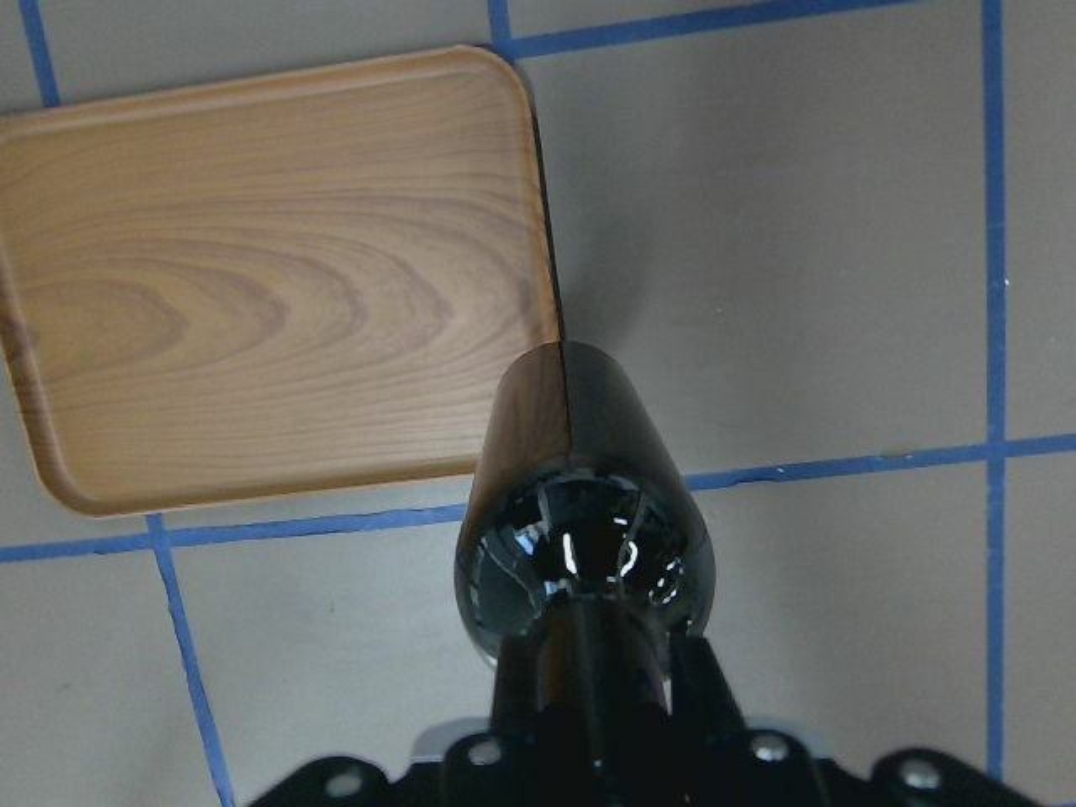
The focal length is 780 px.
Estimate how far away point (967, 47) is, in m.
0.386
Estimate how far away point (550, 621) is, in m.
0.166
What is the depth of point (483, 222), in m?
0.411
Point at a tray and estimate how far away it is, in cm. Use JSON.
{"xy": [278, 281], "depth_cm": 42.3}
